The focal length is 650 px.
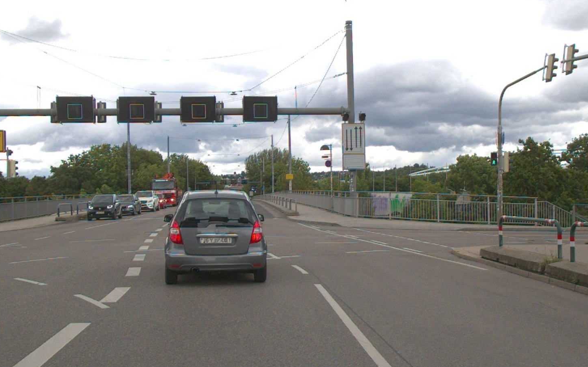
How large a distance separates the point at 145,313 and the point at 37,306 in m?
1.68

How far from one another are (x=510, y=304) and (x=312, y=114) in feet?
89.0

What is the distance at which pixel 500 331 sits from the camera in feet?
23.8

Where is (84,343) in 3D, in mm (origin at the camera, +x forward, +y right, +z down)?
(6822, -2174, 1585)

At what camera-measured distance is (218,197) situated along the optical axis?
10688mm

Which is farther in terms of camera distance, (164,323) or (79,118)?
(79,118)

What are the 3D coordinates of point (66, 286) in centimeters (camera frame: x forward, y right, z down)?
(1116, -385, 166)

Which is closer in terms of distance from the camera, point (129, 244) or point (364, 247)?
point (364, 247)

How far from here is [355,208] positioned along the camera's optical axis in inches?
1334

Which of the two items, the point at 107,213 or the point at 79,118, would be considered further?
the point at 107,213

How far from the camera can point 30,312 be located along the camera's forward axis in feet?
29.2

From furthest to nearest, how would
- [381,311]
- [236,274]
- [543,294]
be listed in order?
[236,274], [543,294], [381,311]

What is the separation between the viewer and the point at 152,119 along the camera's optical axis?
34.4 m

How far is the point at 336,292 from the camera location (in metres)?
10.2

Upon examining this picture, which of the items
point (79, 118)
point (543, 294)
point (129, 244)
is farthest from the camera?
point (79, 118)

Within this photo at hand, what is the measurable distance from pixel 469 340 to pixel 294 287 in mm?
4274

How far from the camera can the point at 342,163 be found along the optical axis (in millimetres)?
35069

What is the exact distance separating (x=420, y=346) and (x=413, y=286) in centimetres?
419

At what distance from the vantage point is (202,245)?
10399 millimetres

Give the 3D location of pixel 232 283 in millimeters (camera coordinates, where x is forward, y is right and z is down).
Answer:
(11141, -1048, 1633)

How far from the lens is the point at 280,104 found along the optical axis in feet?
116

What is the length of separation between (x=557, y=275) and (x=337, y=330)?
5724 millimetres

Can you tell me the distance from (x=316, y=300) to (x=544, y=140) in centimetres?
2973
